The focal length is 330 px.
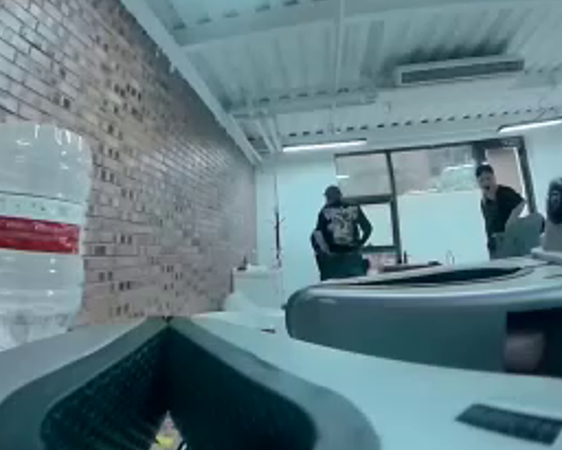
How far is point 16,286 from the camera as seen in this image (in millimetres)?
454

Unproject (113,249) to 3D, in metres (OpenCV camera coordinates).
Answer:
(-0.804, 0.148, 1.511)

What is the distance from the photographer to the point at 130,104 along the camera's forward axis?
65.78 inches

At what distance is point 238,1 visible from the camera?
2.234 meters

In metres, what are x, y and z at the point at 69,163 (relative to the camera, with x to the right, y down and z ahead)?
(-0.397, -0.104, 0.537)

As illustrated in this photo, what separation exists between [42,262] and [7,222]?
0.309 ft

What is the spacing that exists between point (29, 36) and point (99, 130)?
58.0cm

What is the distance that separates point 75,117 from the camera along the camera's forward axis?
119.1cm

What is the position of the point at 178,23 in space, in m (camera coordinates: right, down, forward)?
(-0.785, -1.686, 2.346)

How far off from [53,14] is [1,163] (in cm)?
104.1

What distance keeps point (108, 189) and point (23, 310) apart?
1.131 metres

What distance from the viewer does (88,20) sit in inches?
48.35

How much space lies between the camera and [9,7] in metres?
0.743

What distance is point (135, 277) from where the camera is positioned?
68.07 inches

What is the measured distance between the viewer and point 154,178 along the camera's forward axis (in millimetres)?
1979

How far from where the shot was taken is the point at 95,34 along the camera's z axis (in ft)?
4.230

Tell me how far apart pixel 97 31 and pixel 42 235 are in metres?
1.393
